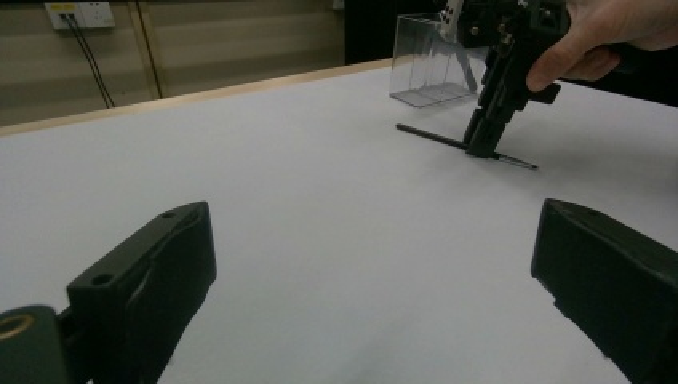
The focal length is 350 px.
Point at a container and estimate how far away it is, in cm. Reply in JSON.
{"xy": [432, 68], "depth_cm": 41.9}
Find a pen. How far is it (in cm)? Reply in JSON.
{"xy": [432, 135], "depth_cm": 37.3}
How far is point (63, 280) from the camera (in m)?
0.198
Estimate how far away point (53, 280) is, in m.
0.198
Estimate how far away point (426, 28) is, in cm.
40.1
